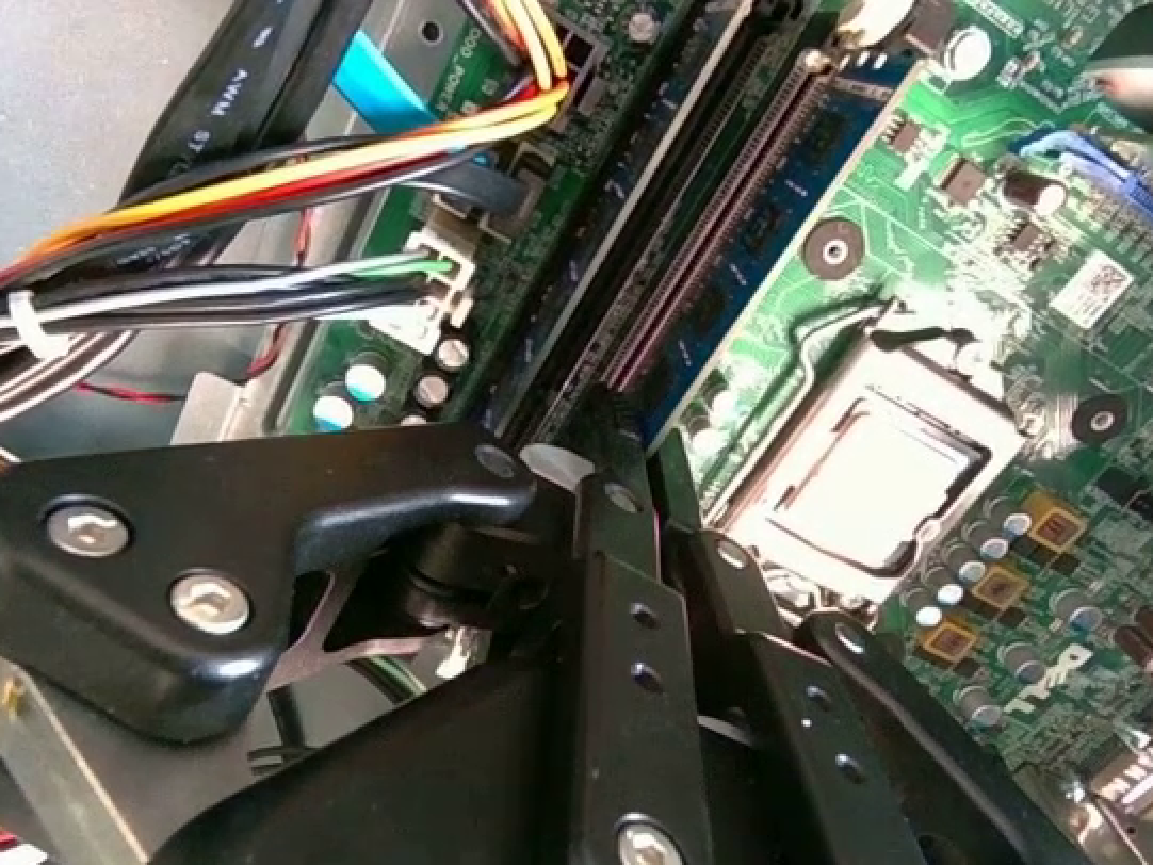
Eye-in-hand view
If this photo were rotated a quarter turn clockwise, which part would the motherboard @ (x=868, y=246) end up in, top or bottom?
bottom
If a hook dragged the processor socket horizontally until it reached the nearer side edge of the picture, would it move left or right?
right
